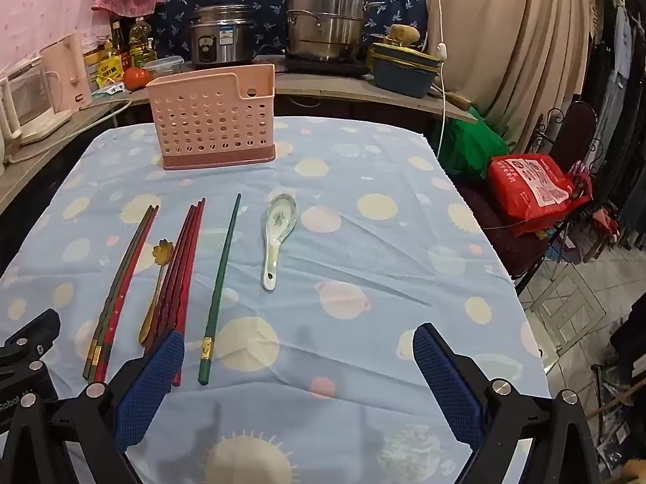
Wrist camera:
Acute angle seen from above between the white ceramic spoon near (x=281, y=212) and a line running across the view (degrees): 82 degrees
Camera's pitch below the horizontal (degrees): 45 degrees
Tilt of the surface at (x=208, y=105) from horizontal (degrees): 89 degrees
